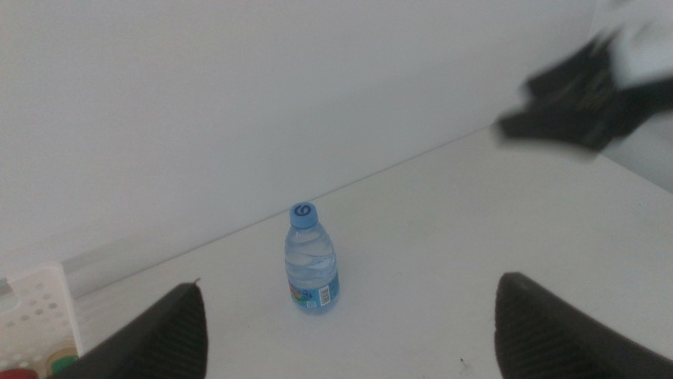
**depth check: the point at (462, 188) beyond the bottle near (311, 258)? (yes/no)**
yes

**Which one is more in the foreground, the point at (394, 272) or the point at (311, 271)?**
the point at (311, 271)

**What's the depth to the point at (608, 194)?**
around 71.9 cm

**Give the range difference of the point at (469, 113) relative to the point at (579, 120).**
around 59.7 cm

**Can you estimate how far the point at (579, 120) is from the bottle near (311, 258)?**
around 34.4 cm

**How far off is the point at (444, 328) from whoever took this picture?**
around 58.4 cm

